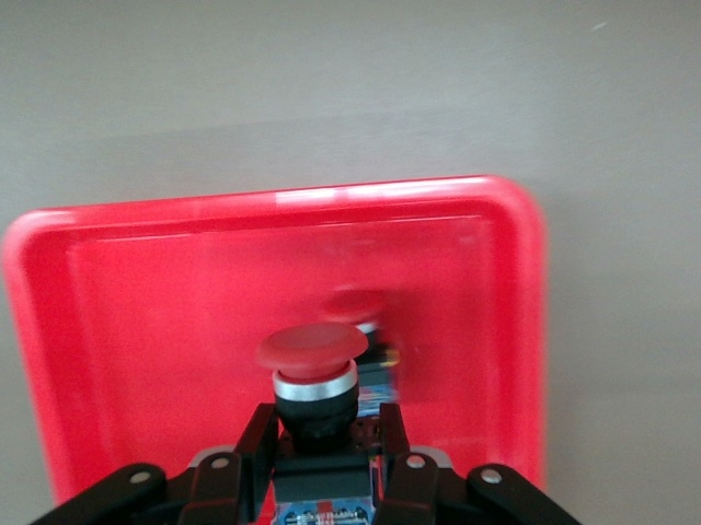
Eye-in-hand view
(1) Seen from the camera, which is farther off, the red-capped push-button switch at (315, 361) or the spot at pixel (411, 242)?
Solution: the spot at pixel (411, 242)
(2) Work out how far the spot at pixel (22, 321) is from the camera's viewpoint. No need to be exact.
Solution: 27cm
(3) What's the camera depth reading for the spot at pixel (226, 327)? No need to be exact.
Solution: 29cm
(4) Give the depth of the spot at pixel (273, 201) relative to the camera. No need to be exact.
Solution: 24cm
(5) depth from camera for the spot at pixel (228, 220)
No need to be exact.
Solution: 26cm
